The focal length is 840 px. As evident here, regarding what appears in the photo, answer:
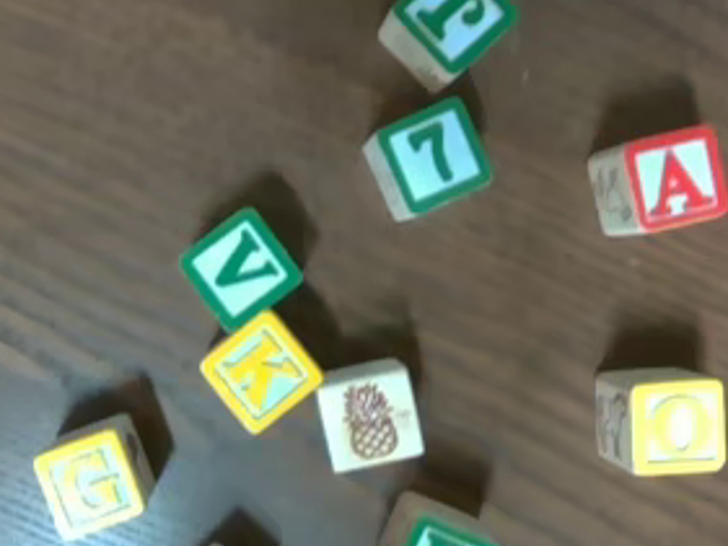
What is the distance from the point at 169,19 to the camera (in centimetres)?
29.5

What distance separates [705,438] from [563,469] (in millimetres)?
49

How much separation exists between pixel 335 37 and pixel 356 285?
0.088m

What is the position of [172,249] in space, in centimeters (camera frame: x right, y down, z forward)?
(-6.9, -0.8, 29.6)

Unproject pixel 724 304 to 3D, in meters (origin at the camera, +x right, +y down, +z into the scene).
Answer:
(0.126, 0.012, 0.322)

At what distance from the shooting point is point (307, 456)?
11.96 inches

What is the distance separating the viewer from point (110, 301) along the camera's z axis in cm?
29.4

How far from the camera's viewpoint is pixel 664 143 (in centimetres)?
28.8

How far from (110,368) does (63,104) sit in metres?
0.096

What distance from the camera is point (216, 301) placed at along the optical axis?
27.0cm

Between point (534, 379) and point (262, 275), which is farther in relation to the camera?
point (534, 379)

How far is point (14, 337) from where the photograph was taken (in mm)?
289

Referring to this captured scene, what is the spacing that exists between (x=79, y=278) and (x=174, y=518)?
0.311 ft

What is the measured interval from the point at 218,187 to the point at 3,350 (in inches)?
3.86

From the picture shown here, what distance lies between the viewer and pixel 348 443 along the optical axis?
0.902ft

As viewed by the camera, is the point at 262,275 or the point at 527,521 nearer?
the point at 262,275

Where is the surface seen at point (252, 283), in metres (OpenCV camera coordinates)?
(-0.037, 0.003, 0.271)

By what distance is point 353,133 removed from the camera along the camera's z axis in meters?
0.304

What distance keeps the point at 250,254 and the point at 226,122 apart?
5.7 centimetres

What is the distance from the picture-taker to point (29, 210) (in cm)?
29.0

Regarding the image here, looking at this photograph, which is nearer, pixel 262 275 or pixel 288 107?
pixel 262 275
